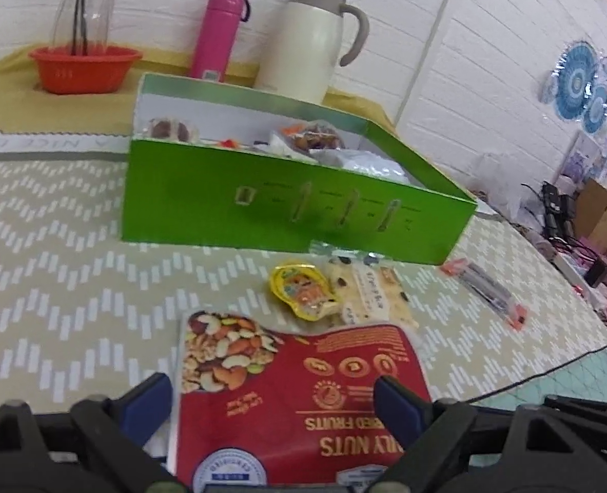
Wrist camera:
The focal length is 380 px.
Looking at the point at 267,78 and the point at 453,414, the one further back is the point at 267,78.
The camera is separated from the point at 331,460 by thirteen centimetres.
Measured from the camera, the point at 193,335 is eighteen centimetres away.
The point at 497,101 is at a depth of ninety-five centimetres.
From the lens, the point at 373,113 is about eighty-one centimetres away.
